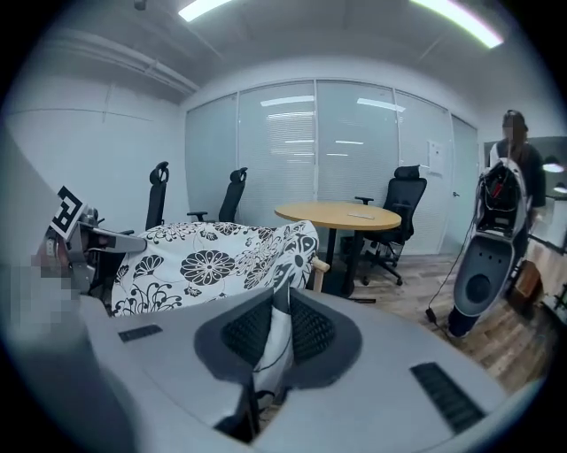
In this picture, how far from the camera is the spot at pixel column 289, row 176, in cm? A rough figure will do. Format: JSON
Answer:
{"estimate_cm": 164}
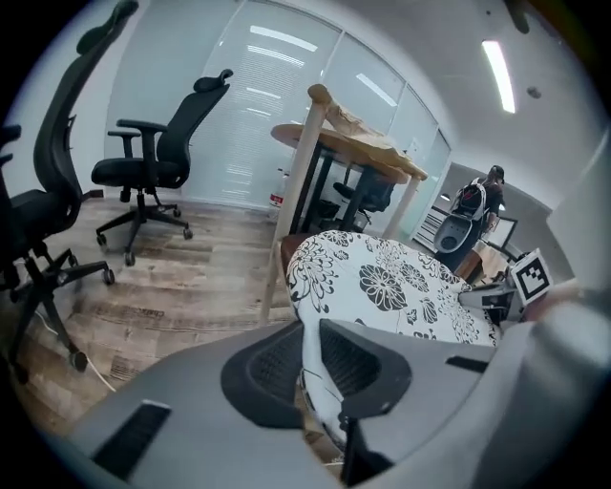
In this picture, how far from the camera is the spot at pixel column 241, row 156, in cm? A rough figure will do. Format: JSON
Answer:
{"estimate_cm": 120}
